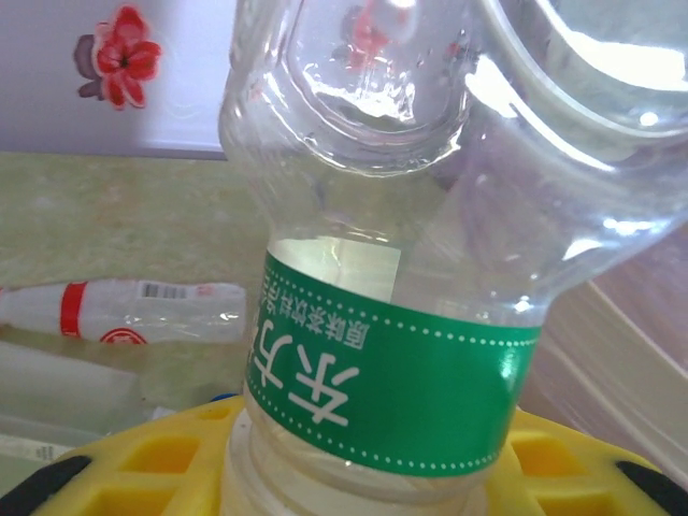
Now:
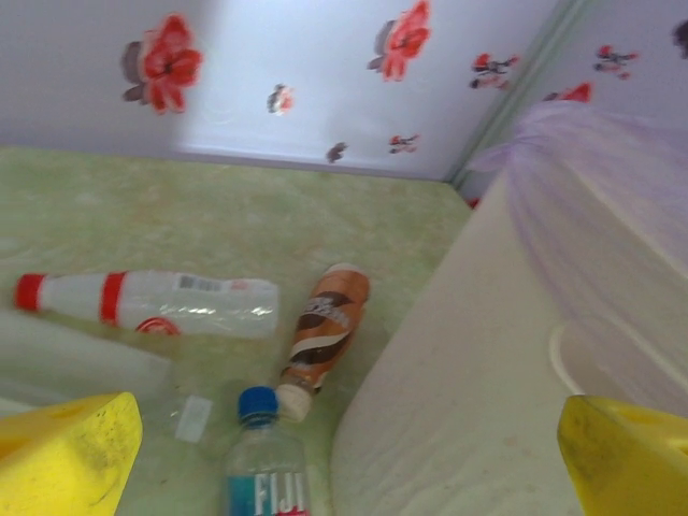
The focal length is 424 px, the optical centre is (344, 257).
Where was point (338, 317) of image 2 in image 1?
hidden
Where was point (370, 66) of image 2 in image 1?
[336, 53]
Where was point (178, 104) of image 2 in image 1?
[139, 99]
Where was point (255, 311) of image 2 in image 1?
[222, 316]
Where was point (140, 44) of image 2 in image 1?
[92, 37]
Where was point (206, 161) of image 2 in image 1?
[172, 157]
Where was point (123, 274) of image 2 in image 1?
[83, 285]
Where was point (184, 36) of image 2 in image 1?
[139, 28]
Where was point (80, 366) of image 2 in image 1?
[39, 385]
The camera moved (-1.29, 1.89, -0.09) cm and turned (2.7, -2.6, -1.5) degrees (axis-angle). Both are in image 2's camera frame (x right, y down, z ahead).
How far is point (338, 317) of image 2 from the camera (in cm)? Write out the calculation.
In image 1: hidden, so can't triangulate
Depth: about 39.6 cm
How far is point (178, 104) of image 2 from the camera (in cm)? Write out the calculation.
In image 1: (139, 99)
Lens distortion: small
Without the rotation = (139, 99) rotated by (-2.7, 2.6, 1.5) degrees = (169, 119)
Shift in y = 119 - 104 = 15 px
Pixels from centre = 119 - 257 = -138 px
Depth = (focal length * move down - pixels from centre * move ahead) / shift = (424 * 1.89 - (-138) * (-0.09)) / 15 = (801.36 - 12.42) / 15 = 788.94 / 15 = 52.6 cm
